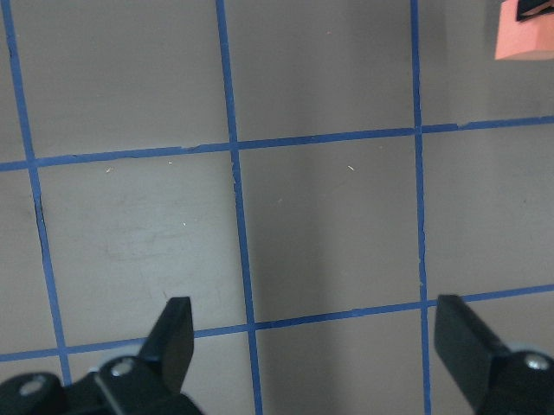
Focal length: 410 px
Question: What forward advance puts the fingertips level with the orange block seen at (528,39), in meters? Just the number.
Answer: 0.223

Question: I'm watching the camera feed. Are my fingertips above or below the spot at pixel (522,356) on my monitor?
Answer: above

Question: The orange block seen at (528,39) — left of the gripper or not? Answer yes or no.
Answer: no

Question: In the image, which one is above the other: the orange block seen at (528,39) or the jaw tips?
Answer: the orange block seen at (528,39)

